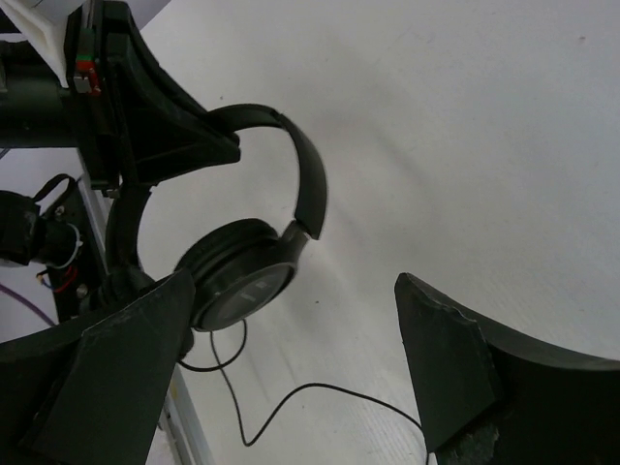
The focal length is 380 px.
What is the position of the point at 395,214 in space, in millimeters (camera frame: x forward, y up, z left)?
(378, 24, -85)

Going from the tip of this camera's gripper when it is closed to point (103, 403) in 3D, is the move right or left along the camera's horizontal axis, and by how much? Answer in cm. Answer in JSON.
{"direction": "left", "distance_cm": 4.0}

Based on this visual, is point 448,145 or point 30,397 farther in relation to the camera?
point 448,145

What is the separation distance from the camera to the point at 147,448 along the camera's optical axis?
10.9 centimetres

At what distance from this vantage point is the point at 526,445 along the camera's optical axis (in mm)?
65

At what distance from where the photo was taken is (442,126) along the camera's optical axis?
382 mm

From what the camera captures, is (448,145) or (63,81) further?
(448,145)

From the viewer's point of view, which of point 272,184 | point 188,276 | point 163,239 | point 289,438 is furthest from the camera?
point 163,239

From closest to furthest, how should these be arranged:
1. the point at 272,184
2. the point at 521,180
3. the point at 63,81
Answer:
1. the point at 63,81
2. the point at 521,180
3. the point at 272,184

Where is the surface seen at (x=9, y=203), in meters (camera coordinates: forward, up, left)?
(0.446, 0.041, 0.358)

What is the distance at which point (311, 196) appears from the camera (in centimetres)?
21.1

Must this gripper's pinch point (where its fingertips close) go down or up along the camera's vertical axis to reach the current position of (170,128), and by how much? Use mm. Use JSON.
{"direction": "up", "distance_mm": 89}

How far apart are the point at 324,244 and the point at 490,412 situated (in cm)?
32.9

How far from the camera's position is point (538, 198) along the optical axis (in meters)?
0.330

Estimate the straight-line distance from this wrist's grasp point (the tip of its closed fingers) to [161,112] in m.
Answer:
0.152

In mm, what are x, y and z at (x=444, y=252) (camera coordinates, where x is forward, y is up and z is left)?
(351, -13, -124)

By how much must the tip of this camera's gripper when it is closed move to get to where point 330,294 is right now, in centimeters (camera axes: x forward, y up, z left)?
(23.5, -4.1, -2.7)

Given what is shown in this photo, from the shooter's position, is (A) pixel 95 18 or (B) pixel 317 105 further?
(B) pixel 317 105

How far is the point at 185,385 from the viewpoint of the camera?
426 mm

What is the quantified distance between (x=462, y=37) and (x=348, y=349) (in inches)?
13.54

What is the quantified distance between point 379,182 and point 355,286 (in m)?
0.110

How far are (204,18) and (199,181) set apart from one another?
0.273 meters

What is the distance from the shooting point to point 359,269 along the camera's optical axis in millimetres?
379

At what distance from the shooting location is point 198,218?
47.9cm

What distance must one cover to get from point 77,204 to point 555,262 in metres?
0.621

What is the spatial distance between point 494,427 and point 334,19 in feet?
1.661

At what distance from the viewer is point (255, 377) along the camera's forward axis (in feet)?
1.295
